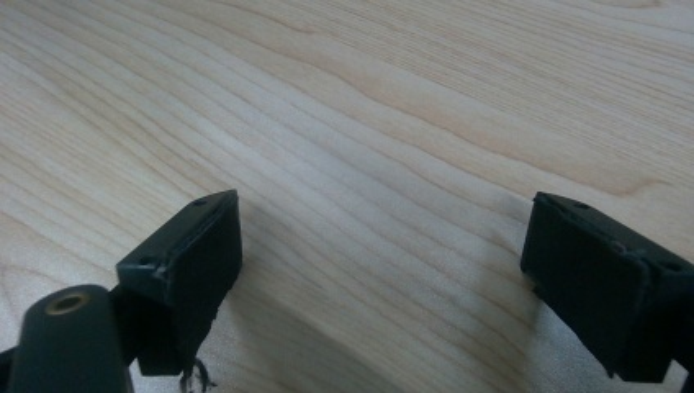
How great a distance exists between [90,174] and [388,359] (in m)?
0.140

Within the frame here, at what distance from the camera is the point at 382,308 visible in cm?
12.4

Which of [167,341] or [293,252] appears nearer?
[167,341]

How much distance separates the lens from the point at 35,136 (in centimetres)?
15.7

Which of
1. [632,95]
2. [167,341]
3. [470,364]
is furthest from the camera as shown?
[632,95]

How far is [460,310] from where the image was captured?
0.123 meters

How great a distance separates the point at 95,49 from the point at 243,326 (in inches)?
6.40

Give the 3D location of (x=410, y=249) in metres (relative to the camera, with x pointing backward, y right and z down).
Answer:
(-0.130, 0.023, 0.020)

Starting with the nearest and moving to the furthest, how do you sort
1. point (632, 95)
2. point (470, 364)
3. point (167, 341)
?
point (167, 341), point (470, 364), point (632, 95)

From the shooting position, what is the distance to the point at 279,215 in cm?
13.5

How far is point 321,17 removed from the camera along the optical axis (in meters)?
0.176

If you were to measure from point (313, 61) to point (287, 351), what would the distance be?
0.402 ft

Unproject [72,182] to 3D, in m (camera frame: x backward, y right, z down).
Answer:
(-0.147, -0.114, -0.006)

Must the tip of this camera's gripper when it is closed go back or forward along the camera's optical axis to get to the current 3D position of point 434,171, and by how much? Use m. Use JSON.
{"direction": "forward", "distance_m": 0.028}

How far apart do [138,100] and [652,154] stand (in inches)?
8.55

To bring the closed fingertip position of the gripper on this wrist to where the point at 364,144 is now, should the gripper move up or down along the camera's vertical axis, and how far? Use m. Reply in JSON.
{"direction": "up", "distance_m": 0.027}

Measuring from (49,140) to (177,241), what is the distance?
13.4cm

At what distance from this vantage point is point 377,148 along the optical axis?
145mm

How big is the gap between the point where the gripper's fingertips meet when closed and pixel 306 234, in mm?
32

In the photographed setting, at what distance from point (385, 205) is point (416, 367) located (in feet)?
0.187

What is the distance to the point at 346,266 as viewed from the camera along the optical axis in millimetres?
129

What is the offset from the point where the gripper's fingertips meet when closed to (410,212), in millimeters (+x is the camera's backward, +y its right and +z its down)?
(-22, 15, -1)

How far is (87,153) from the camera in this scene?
0.152 metres

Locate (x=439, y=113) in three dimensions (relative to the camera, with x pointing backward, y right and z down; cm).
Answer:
(-15.0, 3.9, -3.5)

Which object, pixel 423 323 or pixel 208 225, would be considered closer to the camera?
pixel 208 225

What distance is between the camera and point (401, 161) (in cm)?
14.2

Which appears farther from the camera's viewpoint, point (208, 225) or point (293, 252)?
point (293, 252)
